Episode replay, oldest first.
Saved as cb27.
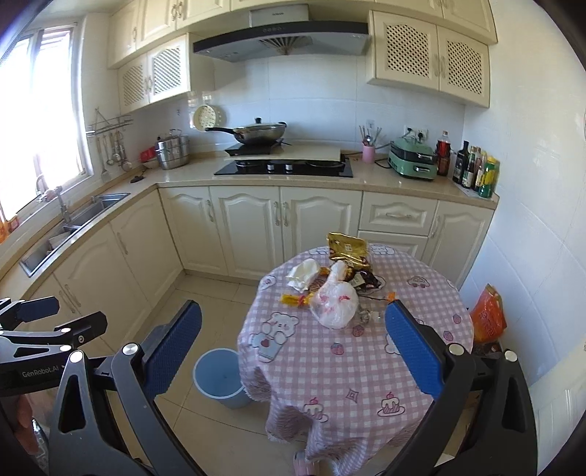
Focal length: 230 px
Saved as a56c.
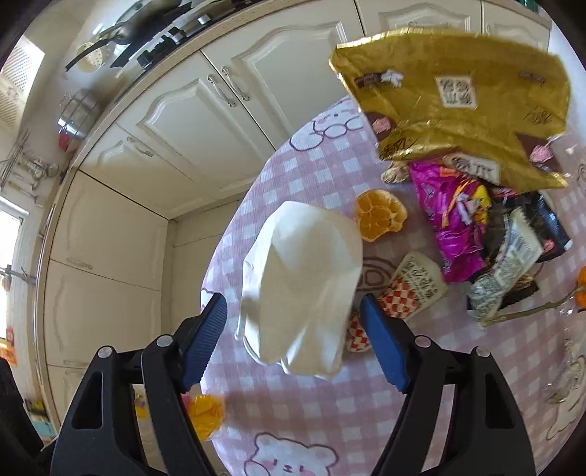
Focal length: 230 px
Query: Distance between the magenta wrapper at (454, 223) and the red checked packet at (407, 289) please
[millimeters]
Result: 48mm.
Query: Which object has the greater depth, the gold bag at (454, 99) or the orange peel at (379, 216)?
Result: The orange peel.
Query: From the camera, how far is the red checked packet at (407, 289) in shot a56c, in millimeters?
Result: 120mm.
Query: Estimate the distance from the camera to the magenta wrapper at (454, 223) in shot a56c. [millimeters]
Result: 103mm.
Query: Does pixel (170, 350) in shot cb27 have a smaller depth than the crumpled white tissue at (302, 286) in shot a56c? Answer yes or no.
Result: Yes.
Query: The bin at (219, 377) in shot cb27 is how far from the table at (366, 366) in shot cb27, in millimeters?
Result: 854mm.
